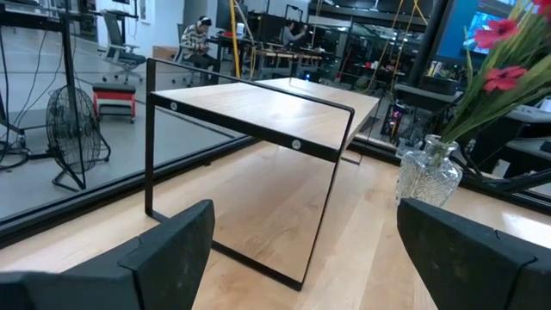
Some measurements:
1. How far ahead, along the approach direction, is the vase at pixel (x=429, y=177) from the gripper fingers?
266 mm along the approach axis.
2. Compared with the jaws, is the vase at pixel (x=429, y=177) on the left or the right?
I'm going with right.
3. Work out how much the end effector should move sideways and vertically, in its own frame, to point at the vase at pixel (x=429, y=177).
The gripper should go 205 mm right and 106 mm down.
